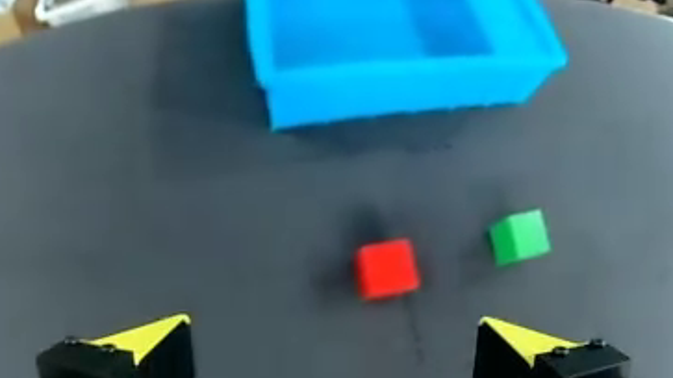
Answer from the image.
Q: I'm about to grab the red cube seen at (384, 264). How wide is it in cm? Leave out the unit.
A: 3.5
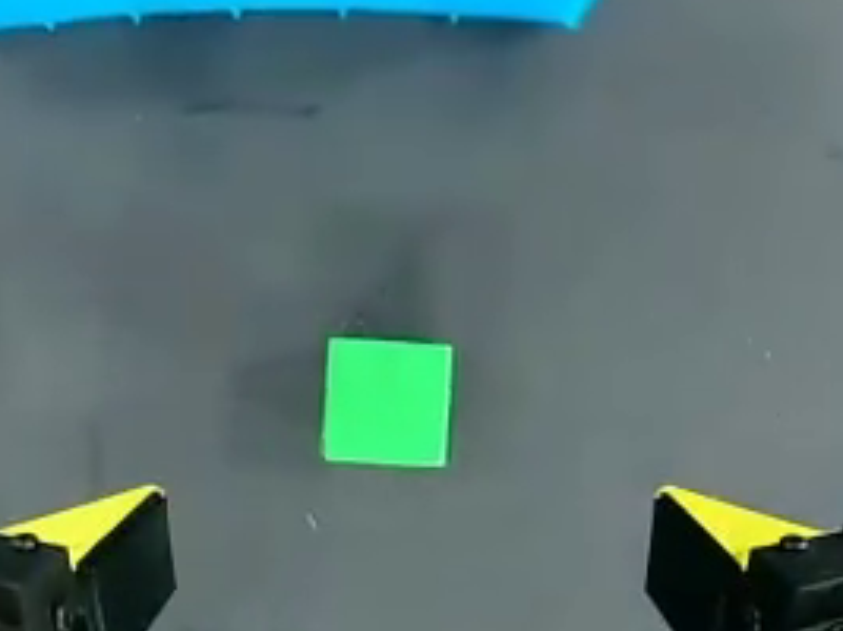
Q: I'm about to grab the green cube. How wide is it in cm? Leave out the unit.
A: 2.8
